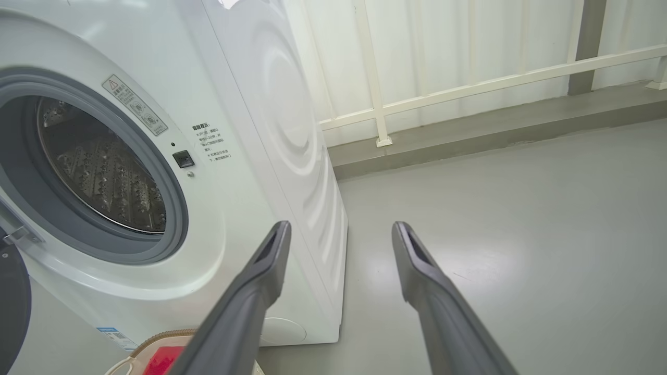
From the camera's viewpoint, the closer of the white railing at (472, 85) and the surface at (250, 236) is the surface at (250, 236).
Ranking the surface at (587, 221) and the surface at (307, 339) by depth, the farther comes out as the surface at (587, 221).
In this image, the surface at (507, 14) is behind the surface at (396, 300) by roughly 38 cm.
